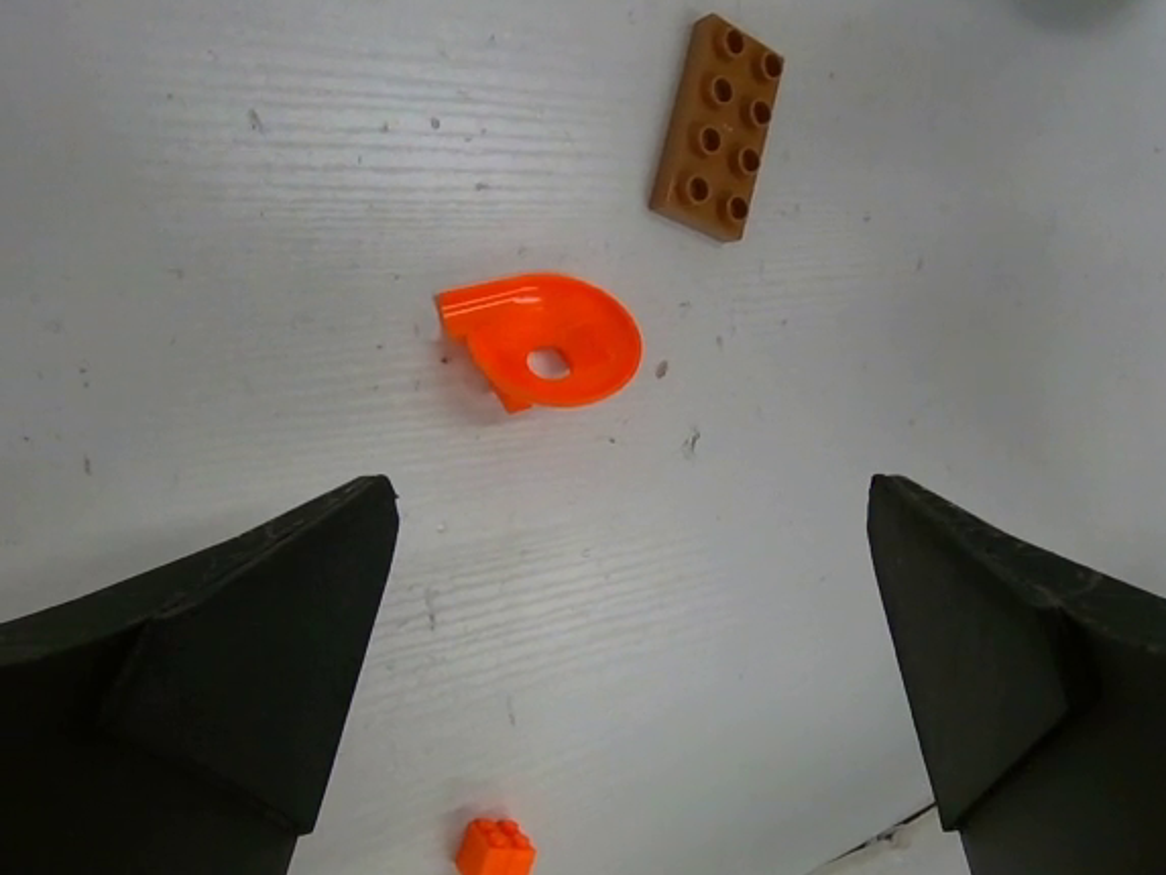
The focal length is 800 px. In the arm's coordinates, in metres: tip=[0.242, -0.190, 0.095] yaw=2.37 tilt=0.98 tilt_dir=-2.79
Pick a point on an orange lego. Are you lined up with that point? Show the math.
Orange lego: pixel (495, 853)
Where the gripper would land if it went straight down: (468, 453)
Gap right in the image ≈ 0.001 m
Gap up in the image ≈ -0.113 m
Image right, in the arm's axes = (cos(yaw), sin(yaw)) = (cos(2.37), sin(2.37)) = (-0.717, 0.697)
Image up, in the arm's axes = (-sin(yaw), cos(yaw)) = (-0.697, -0.717)
Move = gap right × image right + gap up × image up = 0.001 × (-0.717, 0.697) + (-0.113) × (-0.697, -0.717) = (0.078, 0.082) m
Target = tip + move = (0.242, -0.190) + (0.078, 0.082) = (0.320, -0.108) m
Distance to move = √(0.078² + 0.082²) = 0.113 m
Lined up (within 0.02 m)? 0.113 ≥ 0.02, so no
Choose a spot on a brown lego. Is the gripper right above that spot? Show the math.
Brown lego: pixel (713, 155)
Where the gripper would land if it went straight down: (468, 453)
Gap right in the image ≈ 0.075 m
Gap up in the image ≈ 0.089 m
Image right, in the arm's axes = (cos(yaw), sin(yaw)) = (cos(2.37), sin(2.37)) = (-0.717, 0.697)
Image up, in the arm's axes = (-sin(yaw), cos(yaw)) = (-0.697, -0.717)
Move = gap right × image right + gap up × image up = 0.075 × (-0.717, 0.697) + 0.089 × (-0.697, -0.717) = (-0.116, -0.012) m
Target = tip + move = (0.242, -0.190) + (-0.116, -0.012) = (0.126, -0.202) m
Distance to move = √((-0.116)² + (-0.012)²) = 0.117 m
Lined up (within 0.02 m)? 0.117 ≥ 0.02, so no
